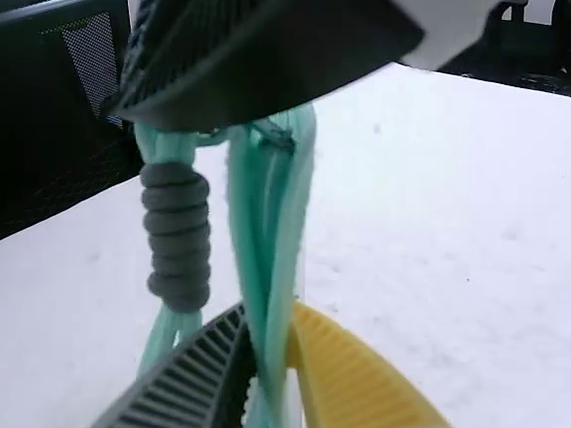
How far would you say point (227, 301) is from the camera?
405 millimetres

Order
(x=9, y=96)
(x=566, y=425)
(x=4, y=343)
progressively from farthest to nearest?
(x=9, y=96), (x=4, y=343), (x=566, y=425)

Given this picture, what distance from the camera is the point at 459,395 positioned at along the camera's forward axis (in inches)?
11.81

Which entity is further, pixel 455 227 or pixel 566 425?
pixel 455 227

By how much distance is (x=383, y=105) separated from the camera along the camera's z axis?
27.56 inches

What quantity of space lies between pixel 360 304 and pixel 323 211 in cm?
14.6

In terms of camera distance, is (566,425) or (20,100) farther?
(20,100)

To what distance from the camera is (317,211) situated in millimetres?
499

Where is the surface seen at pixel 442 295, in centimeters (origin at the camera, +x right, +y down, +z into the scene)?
(13.2, 6.8, 37.2)

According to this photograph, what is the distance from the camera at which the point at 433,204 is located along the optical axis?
0.475 m

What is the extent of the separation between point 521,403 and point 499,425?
0.077 ft

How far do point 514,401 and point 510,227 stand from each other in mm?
187

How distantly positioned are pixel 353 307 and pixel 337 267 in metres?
0.052

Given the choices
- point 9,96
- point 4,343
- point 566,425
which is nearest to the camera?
point 566,425

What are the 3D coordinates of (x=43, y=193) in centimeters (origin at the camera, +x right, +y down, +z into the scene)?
(-36.2, -3.0, 68.1)

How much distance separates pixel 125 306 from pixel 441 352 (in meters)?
0.272

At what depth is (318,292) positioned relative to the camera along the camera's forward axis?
0.397 m

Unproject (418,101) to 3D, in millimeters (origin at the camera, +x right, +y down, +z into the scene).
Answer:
(205, -173, 689)

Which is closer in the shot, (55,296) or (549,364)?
(549,364)

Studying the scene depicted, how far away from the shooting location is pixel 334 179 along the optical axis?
547 millimetres

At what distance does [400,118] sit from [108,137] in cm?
45.8

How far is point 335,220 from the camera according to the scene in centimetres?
48.1

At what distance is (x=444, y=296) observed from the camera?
0.370 meters
